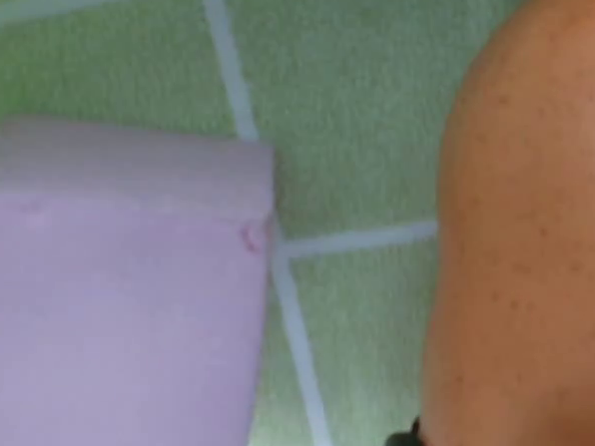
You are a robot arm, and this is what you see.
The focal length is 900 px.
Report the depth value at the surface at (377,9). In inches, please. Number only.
4.9
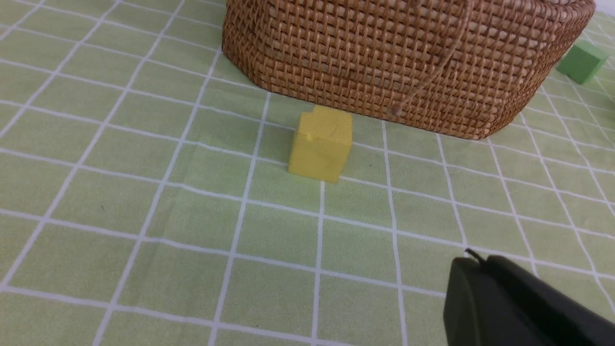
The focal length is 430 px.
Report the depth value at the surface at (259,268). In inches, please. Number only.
8.8
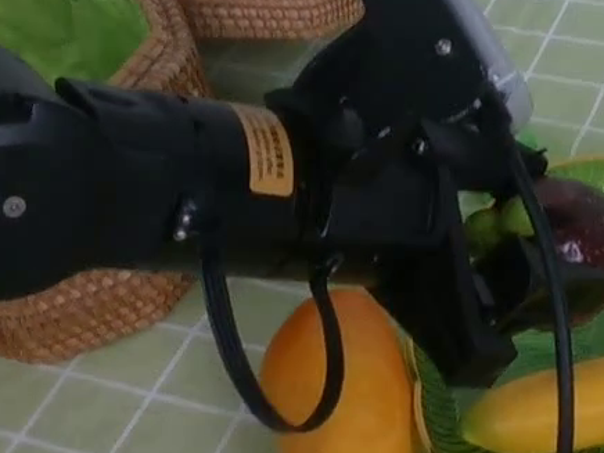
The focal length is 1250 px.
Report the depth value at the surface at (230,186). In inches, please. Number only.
15.4
